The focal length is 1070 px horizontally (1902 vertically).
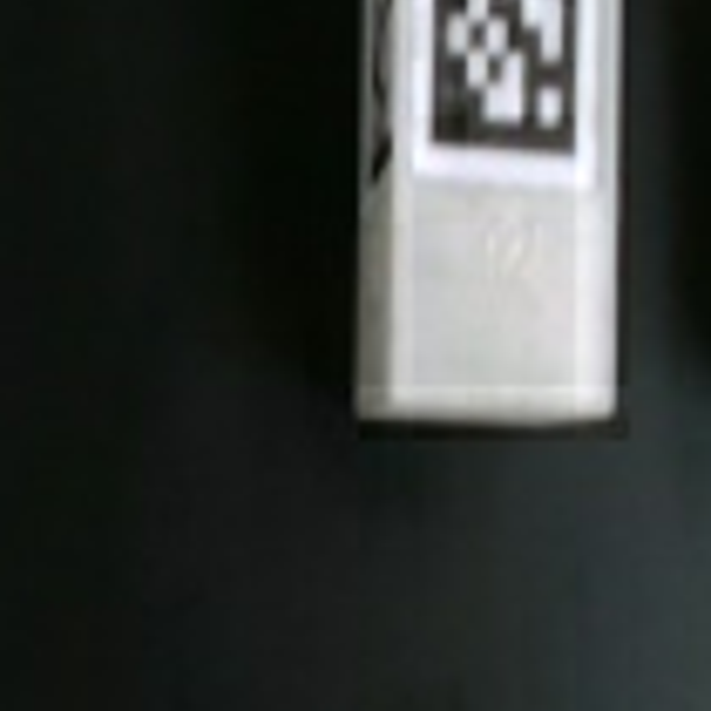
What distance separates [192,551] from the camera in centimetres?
17.2

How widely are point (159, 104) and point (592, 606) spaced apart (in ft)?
0.28

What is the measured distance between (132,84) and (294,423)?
4.1cm

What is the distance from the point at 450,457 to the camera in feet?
0.58

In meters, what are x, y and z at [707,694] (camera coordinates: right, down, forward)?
(0.056, 0.031, 0.177)

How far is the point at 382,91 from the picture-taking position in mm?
154

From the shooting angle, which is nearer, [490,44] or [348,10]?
[490,44]

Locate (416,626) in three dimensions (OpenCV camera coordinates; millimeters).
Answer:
(10, 25, 174)

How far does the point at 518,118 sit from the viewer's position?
0.14 m

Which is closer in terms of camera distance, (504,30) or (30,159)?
(504,30)

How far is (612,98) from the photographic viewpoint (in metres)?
0.15

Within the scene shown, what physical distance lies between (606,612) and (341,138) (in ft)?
0.20

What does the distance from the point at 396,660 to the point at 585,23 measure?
0.06 m

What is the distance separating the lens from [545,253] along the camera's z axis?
14.5 centimetres

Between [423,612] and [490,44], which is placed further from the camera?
[423,612]

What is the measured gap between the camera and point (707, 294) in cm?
17.9

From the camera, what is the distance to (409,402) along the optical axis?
0.14 m

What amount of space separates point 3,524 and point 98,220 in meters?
0.03

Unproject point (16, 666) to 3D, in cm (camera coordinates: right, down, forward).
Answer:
(-5.5, 2.8, 16.9)

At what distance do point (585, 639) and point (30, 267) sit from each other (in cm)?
9.6

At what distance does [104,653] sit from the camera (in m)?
0.17
